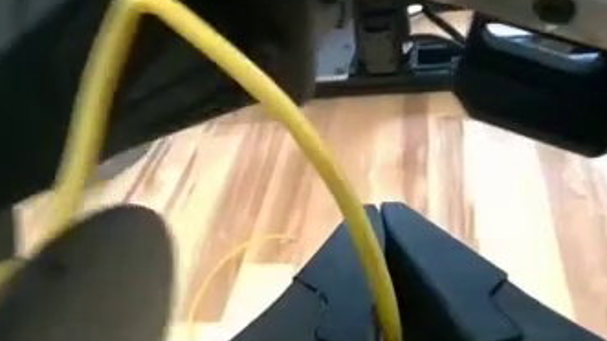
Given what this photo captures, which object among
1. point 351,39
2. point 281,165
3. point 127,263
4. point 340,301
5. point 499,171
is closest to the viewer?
point 340,301

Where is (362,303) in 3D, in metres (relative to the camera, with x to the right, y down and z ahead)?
(0.007, 0.015, 0.069)

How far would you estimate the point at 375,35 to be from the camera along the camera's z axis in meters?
0.59

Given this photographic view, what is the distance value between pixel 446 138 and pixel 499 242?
13.6cm

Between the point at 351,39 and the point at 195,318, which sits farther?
the point at 351,39

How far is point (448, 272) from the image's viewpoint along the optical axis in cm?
7.6

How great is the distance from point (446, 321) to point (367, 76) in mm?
555

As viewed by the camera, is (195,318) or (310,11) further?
(195,318)

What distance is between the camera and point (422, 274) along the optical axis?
0.08m

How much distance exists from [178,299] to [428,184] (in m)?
0.21

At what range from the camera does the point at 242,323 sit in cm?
40.3

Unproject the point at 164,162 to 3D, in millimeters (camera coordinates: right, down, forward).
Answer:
(-135, -9, 579)

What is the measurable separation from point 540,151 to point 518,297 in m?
0.45

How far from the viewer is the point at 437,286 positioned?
0.07 metres

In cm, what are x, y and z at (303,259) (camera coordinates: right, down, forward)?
(0.0, 6.5, 44.1)

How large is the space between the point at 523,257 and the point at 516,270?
1.3cm

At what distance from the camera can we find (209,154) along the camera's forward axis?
1.888 feet

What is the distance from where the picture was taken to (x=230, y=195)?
20.43 inches

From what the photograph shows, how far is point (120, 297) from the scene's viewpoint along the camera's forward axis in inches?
3.66

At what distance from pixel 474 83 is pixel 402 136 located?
0.43 m

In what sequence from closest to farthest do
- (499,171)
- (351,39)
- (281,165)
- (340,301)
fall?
(340,301)
(499,171)
(281,165)
(351,39)

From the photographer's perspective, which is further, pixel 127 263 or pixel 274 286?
pixel 274 286

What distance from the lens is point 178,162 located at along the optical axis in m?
0.57
